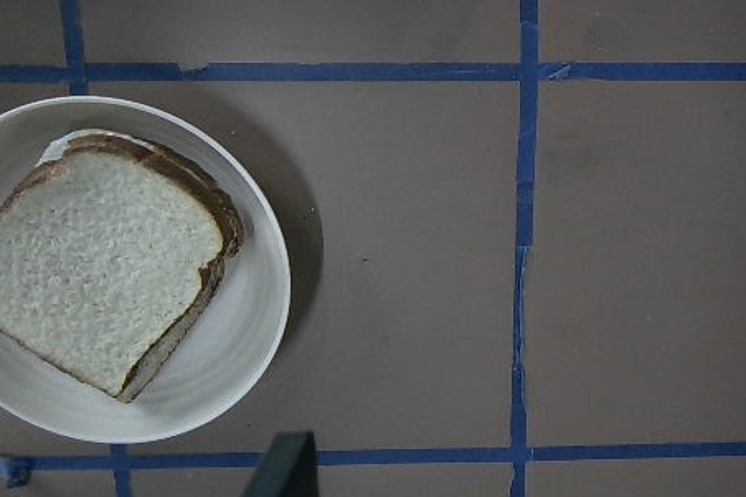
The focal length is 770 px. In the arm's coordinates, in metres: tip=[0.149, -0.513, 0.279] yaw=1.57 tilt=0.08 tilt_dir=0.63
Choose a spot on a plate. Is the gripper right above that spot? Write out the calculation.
Plate: pixel (226, 350)
Going straight down, the gripper lands at: (487, 184)
Gap right in the picture ≈ -0.155 m
Gap up in the picture ≈ -0.092 m
Picture right, in the arm's axes = (cos(yaw), sin(yaw)) = (cos(1.57), sin(1.57)) = (0.001, 1.000)
Picture up, in the arm's axes = (-sin(yaw), cos(yaw)) = (-1.000, 0.001)
Move = gap right · picture right + gap up · picture up = -0.155 · (0.001, 1.000) + (-0.092) · (-1.000, 0.001) = (0.092, -0.155) m
New position = tip + move = (0.149, -0.513) + (0.092, -0.155) = (0.241, -0.668) m
Distance to move = √(0.092² + (-0.155)²) = 0.180 m
Lined up (within 0.02 m)? 0.180 ≥ 0.02, so no
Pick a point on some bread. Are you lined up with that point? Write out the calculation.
Bread: pixel (98, 263)
Going straight down, the gripper lands at: (487, 184)
Gap right in the picture ≈ -0.204 m
Gap up in the picture ≈ -0.026 m
Picture right, in the arm's axes = (cos(yaw), sin(yaw)) = (cos(1.57), sin(1.57)) = (0.001, 1.000)
Picture up, in the arm's axes = (-sin(yaw), cos(yaw)) = (-1.000, 0.001)
Move = gap right · picture right + gap up · picture up = -0.204 · (0.001, 1.000) + (-0.026) · (-1.000, 0.001) = (0.026, -0.204) m
New position = tip + move = (0.149, -0.513) + (0.026, -0.204) = (0.175, -0.717) m
Distance to move = √(0.026² + (-0.204)²) = 0.206 m
Lined up (within 0.02 m)? 0.206 ≥ 0.02, so no
